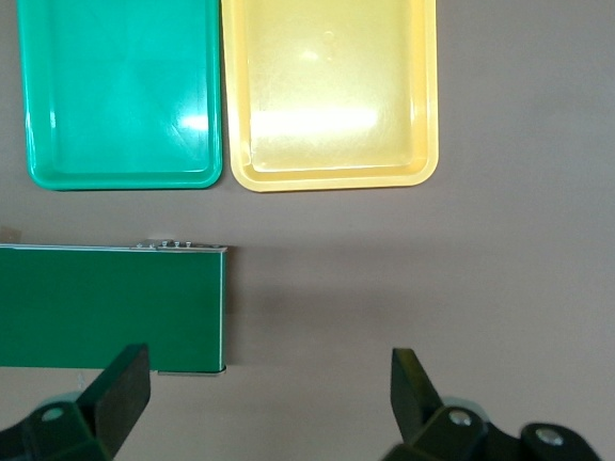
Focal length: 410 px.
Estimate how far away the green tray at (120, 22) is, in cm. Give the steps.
Real span ≈ 25.0 cm
Edge pixels: (23, 70), (219, 66)
Apparent span = √((219 - 23)² + (70 - 66)²) = 196 px
Depth = focal length × real span / apparent span = 410 × 25.0 / 196 = 52.3 cm
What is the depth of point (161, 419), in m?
0.581
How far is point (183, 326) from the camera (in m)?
0.502
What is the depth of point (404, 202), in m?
0.555
